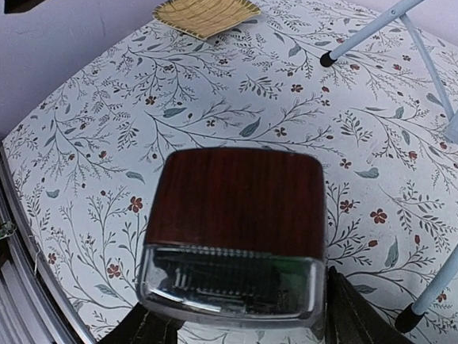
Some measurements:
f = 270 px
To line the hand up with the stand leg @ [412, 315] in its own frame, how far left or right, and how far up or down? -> right 0.133 m, down 0.102 m
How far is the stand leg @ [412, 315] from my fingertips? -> 0.170 m
